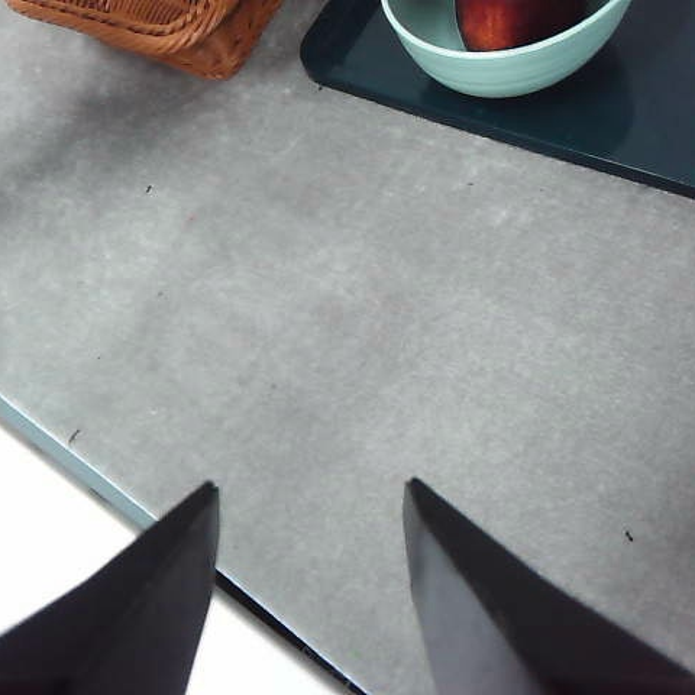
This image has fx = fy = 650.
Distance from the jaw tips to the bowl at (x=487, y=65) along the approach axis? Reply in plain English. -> Along the tool axis, the bowl at (x=487, y=65) sits beyond the tool tip by 0.209 m.
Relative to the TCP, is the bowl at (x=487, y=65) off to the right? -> yes
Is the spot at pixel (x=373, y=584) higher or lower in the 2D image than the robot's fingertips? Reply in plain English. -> The spot at pixel (x=373, y=584) is lower in the 2D image.
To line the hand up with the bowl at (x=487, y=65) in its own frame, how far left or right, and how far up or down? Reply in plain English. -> The sideways and vertical offset from the gripper's axis to the bowl at (x=487, y=65) is 0.078 m right and 0.083 m up.
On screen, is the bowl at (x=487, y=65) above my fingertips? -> Yes.
